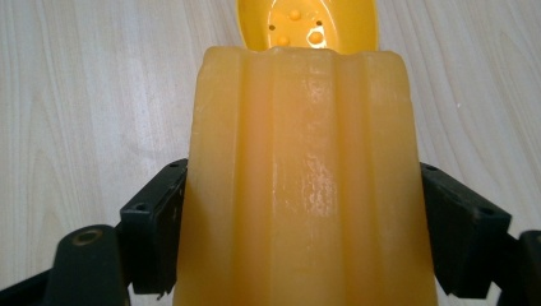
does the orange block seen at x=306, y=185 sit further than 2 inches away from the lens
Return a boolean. True
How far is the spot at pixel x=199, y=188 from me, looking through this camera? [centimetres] 7.6 centimetres from the camera.
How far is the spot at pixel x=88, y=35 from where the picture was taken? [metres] Somewhere near 0.212 metres.
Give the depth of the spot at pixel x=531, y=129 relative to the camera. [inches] About 7.9 inches from the camera.
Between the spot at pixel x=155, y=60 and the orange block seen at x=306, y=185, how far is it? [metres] Estimated: 0.183 metres.
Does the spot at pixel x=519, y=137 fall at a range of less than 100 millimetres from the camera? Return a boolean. False
